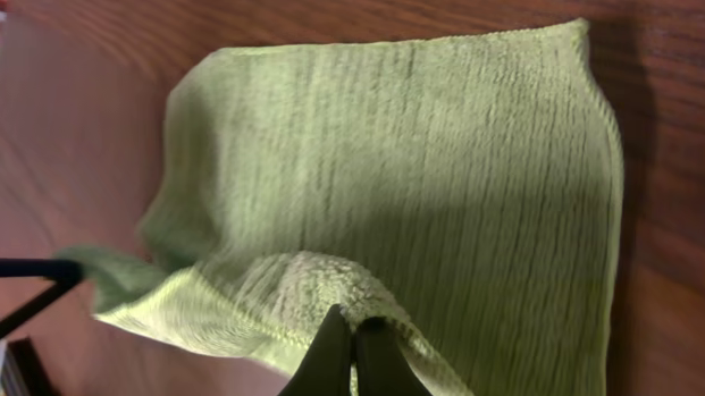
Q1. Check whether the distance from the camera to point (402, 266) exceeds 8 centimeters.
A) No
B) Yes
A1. B

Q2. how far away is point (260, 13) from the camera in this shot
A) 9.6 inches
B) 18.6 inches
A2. A

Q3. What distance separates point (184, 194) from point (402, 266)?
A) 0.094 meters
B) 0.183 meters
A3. B

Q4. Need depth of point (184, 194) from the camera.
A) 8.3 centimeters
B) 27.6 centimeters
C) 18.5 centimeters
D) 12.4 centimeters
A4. B

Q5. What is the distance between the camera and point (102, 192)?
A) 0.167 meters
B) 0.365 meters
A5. B

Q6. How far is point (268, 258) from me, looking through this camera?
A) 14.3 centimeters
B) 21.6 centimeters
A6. B

